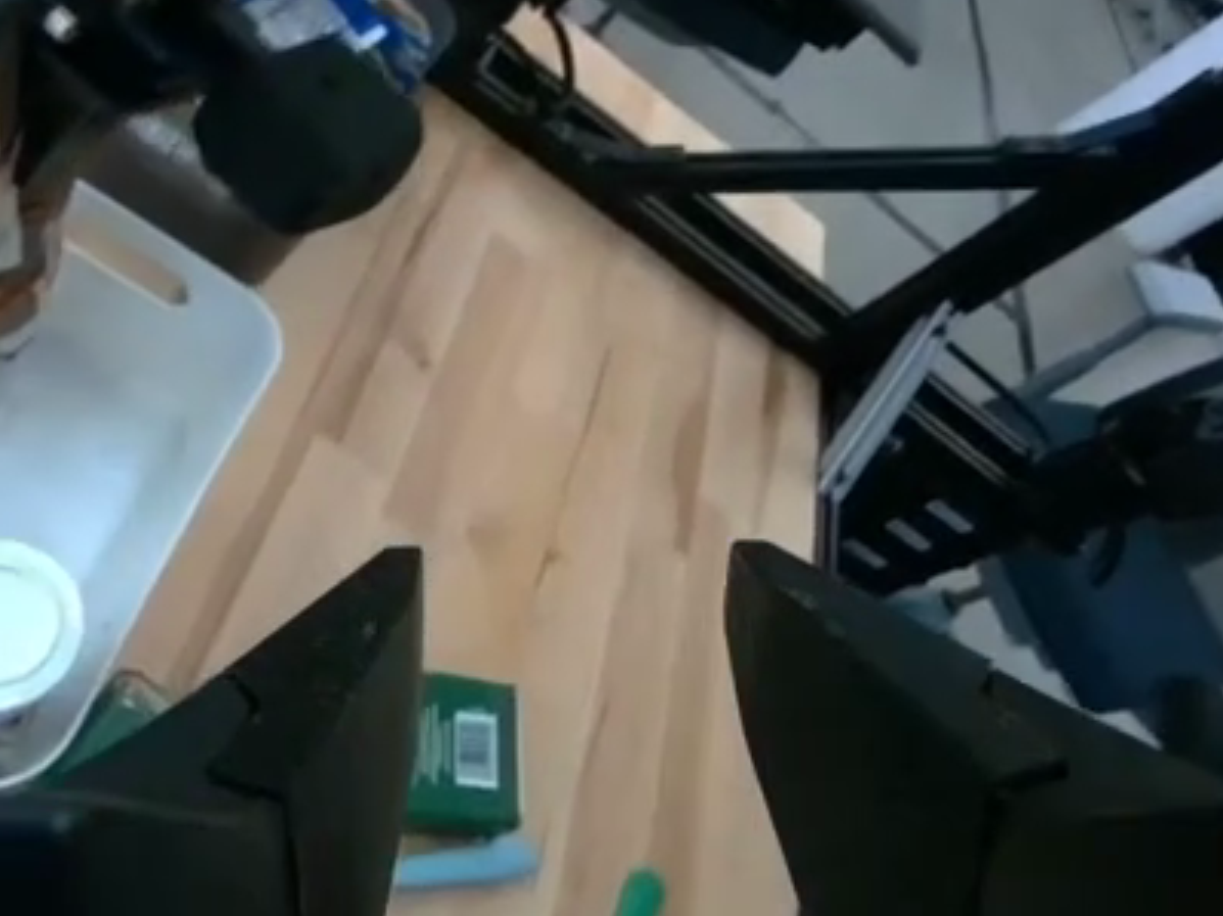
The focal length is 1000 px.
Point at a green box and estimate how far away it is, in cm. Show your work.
Pixel: (464, 798)
Endpoints: (462, 678), (462, 834)
Size in pixels = 834 - 678 = 156 px
Real size: about 5.9 cm
Depth = focal length * real size / size in pixels = 1000 * 5.9 / 156 = 37.8 cm
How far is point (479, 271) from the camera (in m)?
0.58
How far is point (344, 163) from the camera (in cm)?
25.5
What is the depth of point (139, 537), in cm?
38.7
